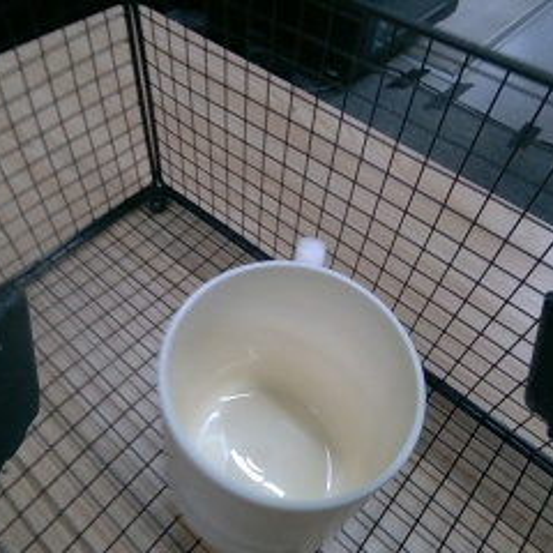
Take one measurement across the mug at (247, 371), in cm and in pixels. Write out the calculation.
Real span: about 7.9 cm
Edges: (182, 302), (366, 499)
Span in pixels = sqrt((366 - 182)^2 + (499 - 302)^2) = 270 px
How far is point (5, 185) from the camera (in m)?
0.344
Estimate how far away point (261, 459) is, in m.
0.222
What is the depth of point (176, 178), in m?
0.349
